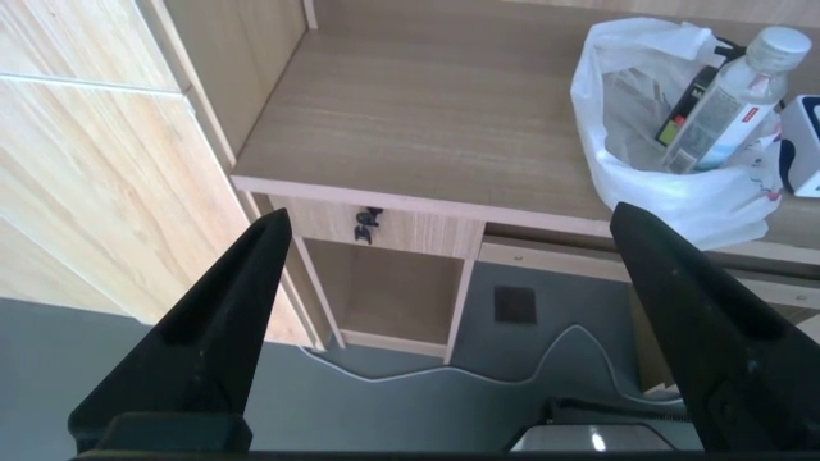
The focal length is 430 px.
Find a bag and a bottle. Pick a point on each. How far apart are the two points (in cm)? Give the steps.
Bag: at (645, 55), depth ≈ 51.9 cm
Bottle: at (750, 85), depth ≈ 36.4 cm
Difference in the image plane ≈ 9.4 cm
Depth difference = 51.9 - 36.4 = 15.5 cm
Distance = sqrt(difference in the image plane^2 + depth difference^2) = sqrt(9.4^2 + 15.5^2) = 18.1 cm
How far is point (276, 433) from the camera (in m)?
0.983
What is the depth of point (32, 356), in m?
1.080
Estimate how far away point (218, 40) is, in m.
0.451
